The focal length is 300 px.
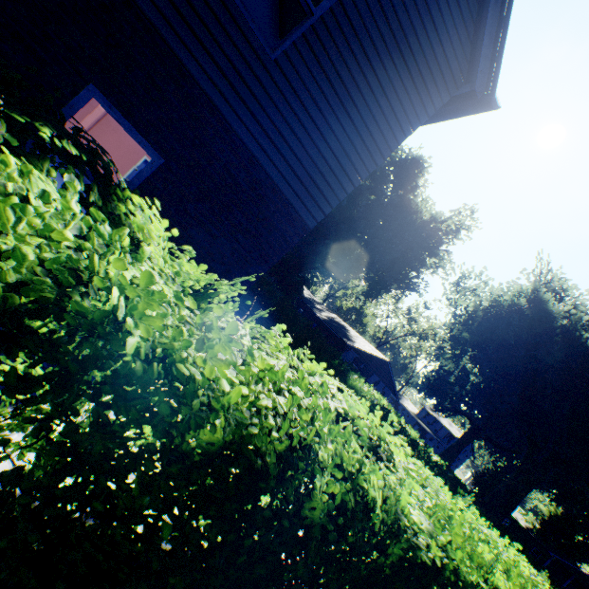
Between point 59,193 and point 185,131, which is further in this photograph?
point 185,131

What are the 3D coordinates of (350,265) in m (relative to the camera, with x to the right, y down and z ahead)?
(7.02, -3.68, 38.16)

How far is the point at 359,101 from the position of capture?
177 inches

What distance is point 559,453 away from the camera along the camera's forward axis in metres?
22.8

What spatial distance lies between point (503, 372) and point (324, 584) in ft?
85.2

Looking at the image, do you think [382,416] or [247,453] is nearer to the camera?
[247,453]

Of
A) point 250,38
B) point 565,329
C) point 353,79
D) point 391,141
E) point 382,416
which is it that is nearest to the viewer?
point 250,38

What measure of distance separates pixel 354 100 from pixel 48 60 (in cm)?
374

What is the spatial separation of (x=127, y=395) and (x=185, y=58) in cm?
412

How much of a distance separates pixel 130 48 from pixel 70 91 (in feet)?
2.72

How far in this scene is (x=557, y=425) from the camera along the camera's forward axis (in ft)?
74.9

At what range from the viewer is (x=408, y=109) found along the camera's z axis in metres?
4.80

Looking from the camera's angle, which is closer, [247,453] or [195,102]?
[247,453]

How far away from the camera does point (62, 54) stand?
129 inches

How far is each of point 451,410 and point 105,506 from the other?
68.0 m

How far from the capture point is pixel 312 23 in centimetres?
395

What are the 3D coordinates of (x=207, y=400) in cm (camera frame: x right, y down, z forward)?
(-41, 50, 142)

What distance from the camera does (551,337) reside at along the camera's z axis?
2249 centimetres

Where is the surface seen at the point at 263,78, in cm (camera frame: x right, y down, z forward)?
(-41, -284, 398)

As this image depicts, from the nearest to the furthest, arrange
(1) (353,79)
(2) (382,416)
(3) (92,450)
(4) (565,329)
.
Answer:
1. (3) (92,450)
2. (1) (353,79)
3. (2) (382,416)
4. (4) (565,329)

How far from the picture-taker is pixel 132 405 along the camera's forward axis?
117 cm

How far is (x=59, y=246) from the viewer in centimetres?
97

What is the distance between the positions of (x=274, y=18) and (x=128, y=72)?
12114 millimetres
